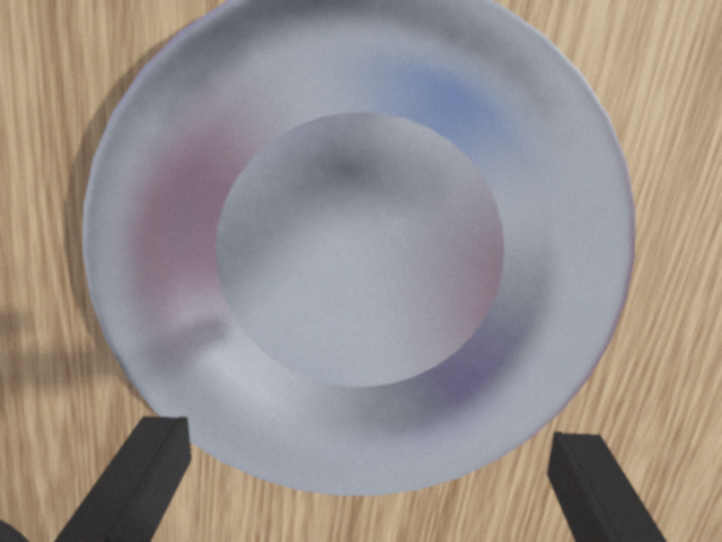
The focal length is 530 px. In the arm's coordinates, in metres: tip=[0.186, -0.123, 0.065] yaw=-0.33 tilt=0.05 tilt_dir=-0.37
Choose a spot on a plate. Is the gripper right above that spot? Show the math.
Plate: at (359, 237)
Going straight down, the gripper lands at: (359, 253)
Offset right in the image ≈ 0.000 m
Offset up in the image ≈ 0.007 m
Image right, in the arm's axes = (cos(yaw), sin(yaw)) = (cos(-0.33), sin(-0.33)) = (0.946, -0.324)
Image up, in the arm's axes = (-sin(yaw), cos(yaw)) = (0.324, 0.946)
Move = offset right × image right + offset up × image up = 0.000 × (0.946, -0.324) + 0.007 × (0.324, 0.946) = (0.002, 0.007) m
New position = tip + move = (0.186, -0.123) + (0.002, 0.007) = (0.188, -0.116) m
Distance to move = √(0.002² + 0.007²) = 0.007 m
Lined up (within 0.02 m)? 0.007 < 0.02, so yes
